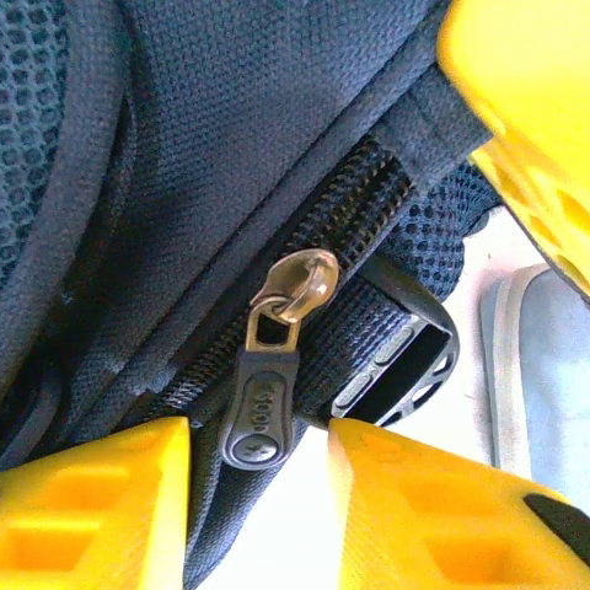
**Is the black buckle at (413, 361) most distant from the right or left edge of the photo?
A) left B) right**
A

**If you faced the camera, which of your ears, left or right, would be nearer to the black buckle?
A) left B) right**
A

